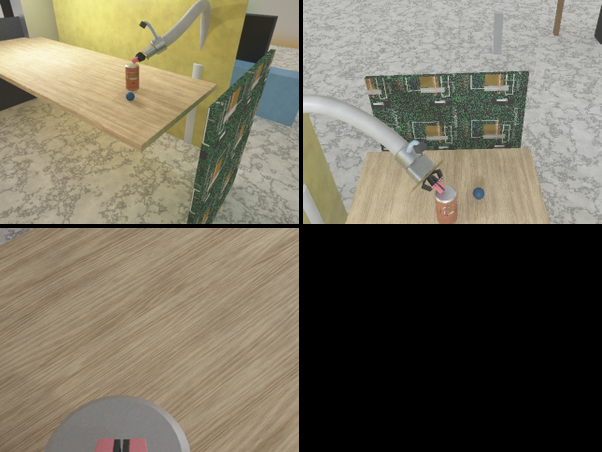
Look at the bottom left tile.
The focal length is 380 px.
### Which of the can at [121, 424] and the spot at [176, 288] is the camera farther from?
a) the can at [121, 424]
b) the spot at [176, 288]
b)

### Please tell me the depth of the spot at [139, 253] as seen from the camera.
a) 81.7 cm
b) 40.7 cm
b)

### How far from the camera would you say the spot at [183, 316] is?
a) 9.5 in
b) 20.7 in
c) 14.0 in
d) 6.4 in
c)

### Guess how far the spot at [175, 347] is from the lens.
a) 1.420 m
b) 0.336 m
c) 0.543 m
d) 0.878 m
b)

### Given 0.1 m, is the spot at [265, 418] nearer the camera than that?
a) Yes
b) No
b)

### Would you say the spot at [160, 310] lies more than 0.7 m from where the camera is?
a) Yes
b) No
b)

